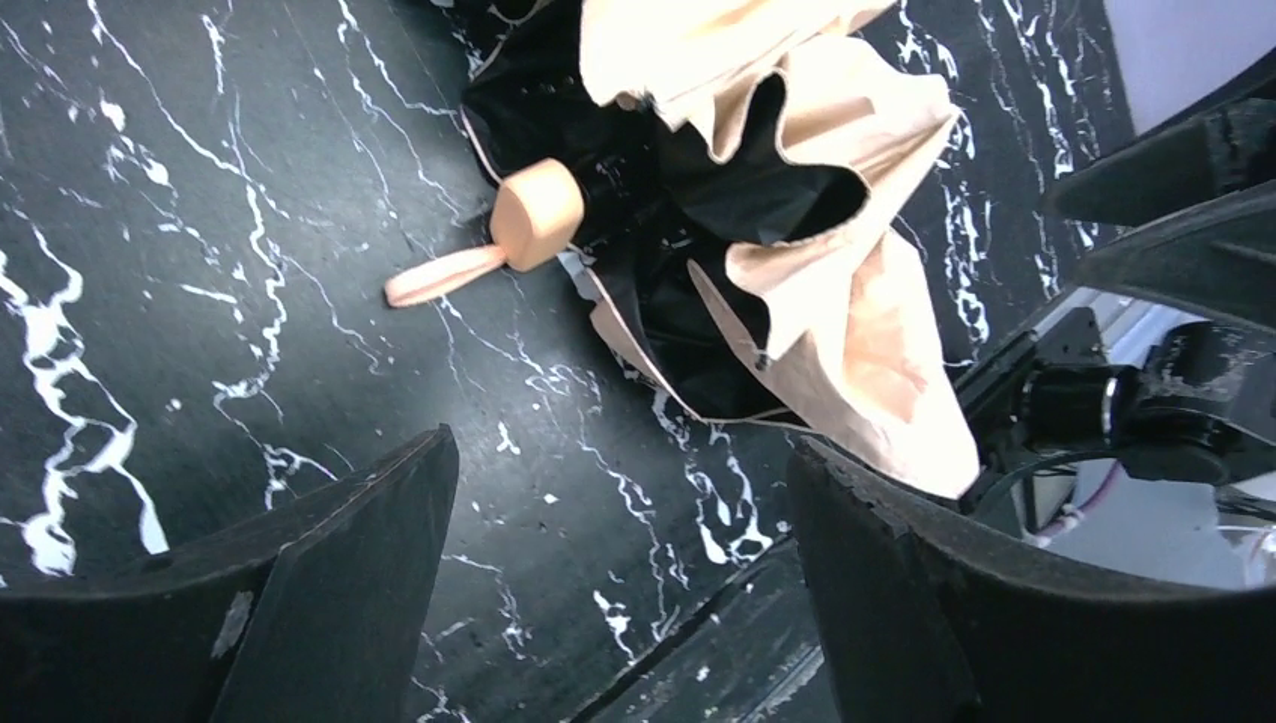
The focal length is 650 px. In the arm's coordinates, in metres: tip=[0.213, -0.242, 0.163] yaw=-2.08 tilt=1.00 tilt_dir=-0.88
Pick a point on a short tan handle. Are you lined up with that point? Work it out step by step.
Short tan handle: at (432, 279)
Where the gripper would land if lowered straight down: (449, 414)
Gap right in the image ≈ -0.011 m
Gap up in the image ≈ 0.055 m
Image right, in the arm's axes = (cos(yaw), sin(yaw)) = (cos(-2.08), sin(-2.08)) = (-0.487, -0.873)
Image up, in the arm's axes = (-sin(yaw), cos(yaw)) = (0.873, -0.487)
Move = gap right × image right + gap up × image up = -0.011 × (-0.487, -0.873) + 0.055 × (0.873, -0.487) = (0.053, -0.017) m
Target = tip + move = (0.213, -0.242) + (0.053, -0.017) = (0.266, -0.259) m
Length of the move = √(0.053² + (-0.017)²) = 0.056 m
Lined up (within 0.02 m)? 0.056 ≥ 0.02, so no
